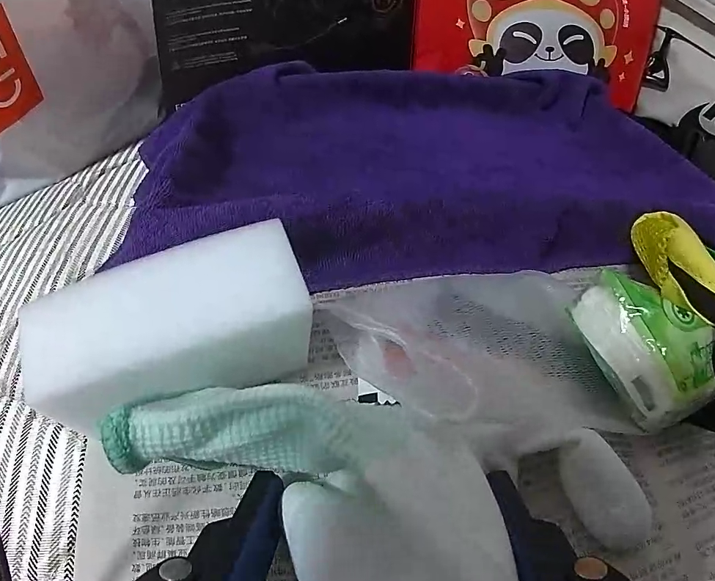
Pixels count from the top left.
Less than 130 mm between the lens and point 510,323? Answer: nope
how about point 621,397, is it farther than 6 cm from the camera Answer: yep
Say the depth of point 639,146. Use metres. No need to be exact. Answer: 0.29 m, roughly.
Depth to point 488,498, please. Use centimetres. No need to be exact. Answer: Maybe 8 cm.
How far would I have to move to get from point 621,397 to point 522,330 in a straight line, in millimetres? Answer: approx 48 mm
